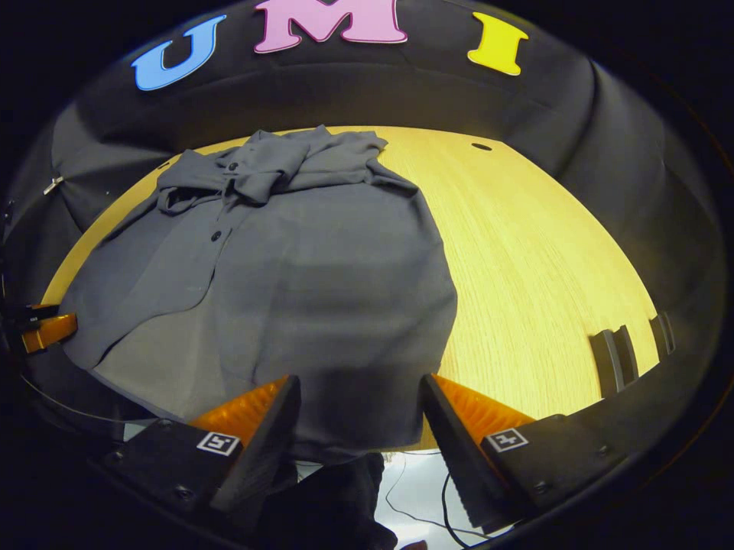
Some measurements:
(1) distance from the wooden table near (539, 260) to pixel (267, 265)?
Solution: 26.9cm
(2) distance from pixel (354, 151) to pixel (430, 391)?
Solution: 35.2cm
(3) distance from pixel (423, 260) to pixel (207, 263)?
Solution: 20.1cm
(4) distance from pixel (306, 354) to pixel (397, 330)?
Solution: 6.2cm
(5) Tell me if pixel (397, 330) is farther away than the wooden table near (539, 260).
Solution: no
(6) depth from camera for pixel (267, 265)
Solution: 19.8cm
